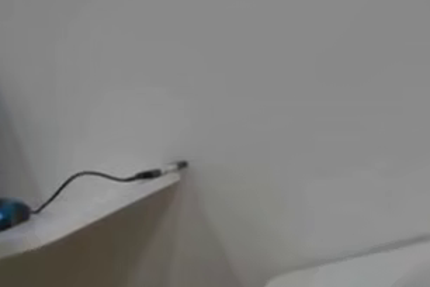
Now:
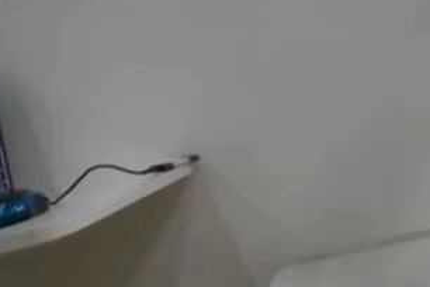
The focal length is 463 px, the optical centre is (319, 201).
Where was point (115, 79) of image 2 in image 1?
[101, 84]
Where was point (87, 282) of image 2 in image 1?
out of view
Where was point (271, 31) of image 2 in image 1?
[260, 34]
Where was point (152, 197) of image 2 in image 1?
[138, 205]
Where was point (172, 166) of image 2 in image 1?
[159, 173]
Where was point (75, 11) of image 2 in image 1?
[59, 16]
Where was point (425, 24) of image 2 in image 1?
[416, 25]
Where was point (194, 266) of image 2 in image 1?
[184, 275]
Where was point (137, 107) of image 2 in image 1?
[123, 113]
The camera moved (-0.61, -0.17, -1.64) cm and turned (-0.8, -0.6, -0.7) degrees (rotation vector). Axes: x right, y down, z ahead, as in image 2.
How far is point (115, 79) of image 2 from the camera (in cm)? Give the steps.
Same point in image 1: (101, 84)
Lens distortion: small
Without the rotation = (101, 84) rotated by (0.8, 0.6, 0.7) degrees = (108, 75)
Shift in x = 108 - 115 = -7 px, too small to triangulate
Depth by eye ~ 75.5 cm
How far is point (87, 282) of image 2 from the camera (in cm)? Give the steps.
Same point in image 1: out of view, so can't triangulate
Depth by eye ~ 85.2 cm
